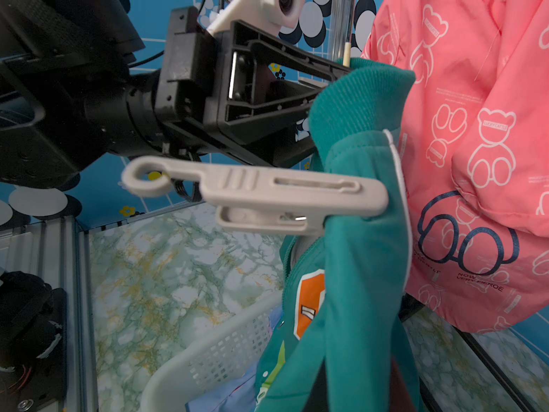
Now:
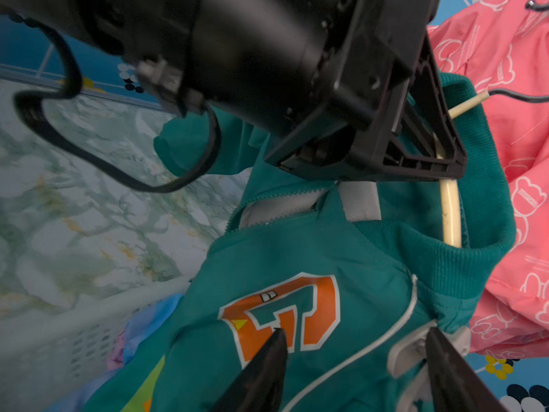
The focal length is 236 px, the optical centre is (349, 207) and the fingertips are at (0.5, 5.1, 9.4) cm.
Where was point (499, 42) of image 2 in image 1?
[410, 14]
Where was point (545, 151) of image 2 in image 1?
[498, 71]
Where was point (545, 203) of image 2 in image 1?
[520, 120]
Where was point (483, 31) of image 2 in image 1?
[398, 14]
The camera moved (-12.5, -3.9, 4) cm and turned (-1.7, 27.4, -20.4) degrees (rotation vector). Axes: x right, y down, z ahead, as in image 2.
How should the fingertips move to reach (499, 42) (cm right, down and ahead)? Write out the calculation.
Match in image 1: (410, 14)
Lens distortion: small
With the camera's turn undone = (410, 14) rotated by (1.7, -27.4, 20.4) degrees = (360, 29)
Disparity in x = 360 − 499 = -139 px
Pixels from centre = 360 − 349 = 11 px
Depth = (focal length × move right − pixels from centre × move ahead) / disparity = (236 × (-12.5) − 11 × 4) / (-139) = (-2950 − 44) / (-139) = -2994 / (-139) = 21.5 cm
Right of the camera ≈ 13.6 cm
Down from the camera ≈ -14.0 cm
Offset = (right, down, depth) − fingertips = (13.6, -14.0, 21.5) − (0.5, 5.1, 9.4) = (13.1, -19.1, 12.1) cm
Between the fingers? no
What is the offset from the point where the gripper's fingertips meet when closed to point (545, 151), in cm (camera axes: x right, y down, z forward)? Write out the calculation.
Match in image 1: (498, 71)
Lens distortion: small
With the camera's turn undone = (498, 71) rotated by (1.7, -27.4, 20.4) degrees = (403, 120)
Disparity in x = 403 − 545 = -142 px
Pixels from centre = 403 − 349 = 54 px
Depth = (focal length × move right − pixels from centre × move ahead) / disparity = (236 × (-12.5) − 54 × 4) / (-142) = (-2950 − 216) / (-142) = -3166 / (-142) = 22.3 cm
Right of the camera ≈ 18.4 cm
Down from the camera ≈ -4.9 cm
Offset = (right, down, depth) − fingertips = (18.4, -4.9, 22.3) − (0.5, 5.1, 9.4) = (17.9, -10.0, 12.9) cm
Between the fingers? no
